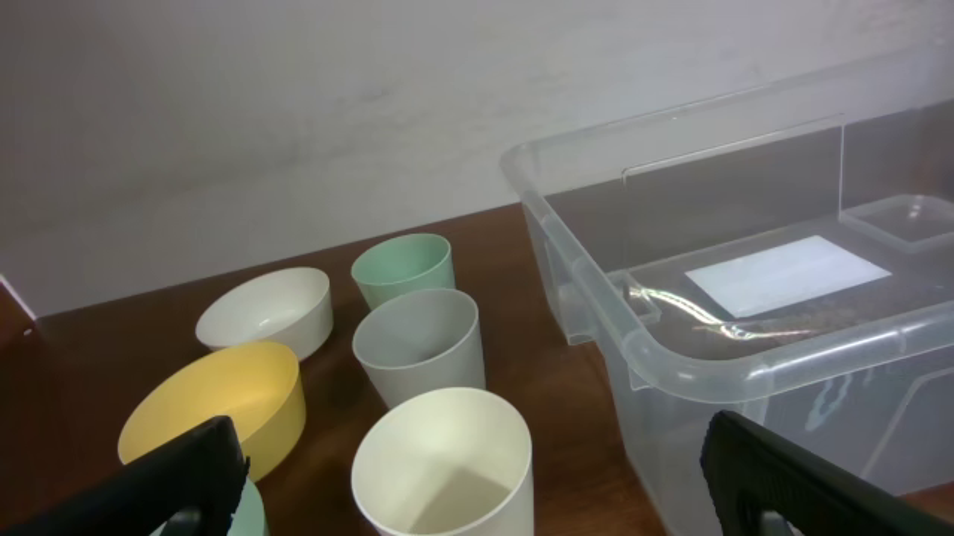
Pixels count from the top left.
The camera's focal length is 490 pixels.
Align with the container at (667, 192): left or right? Right.
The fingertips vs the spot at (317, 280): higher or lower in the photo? Lower.
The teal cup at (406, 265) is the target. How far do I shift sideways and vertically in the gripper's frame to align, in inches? 2.4 inches left, 4.0 inches down.
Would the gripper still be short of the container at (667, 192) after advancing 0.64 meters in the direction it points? No.
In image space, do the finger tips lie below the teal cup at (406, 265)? Yes.
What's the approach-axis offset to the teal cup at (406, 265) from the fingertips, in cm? 28.9 centimeters.
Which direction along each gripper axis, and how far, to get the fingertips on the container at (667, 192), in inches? 6.2 inches right, 1.9 inches down, 12.6 inches forward.
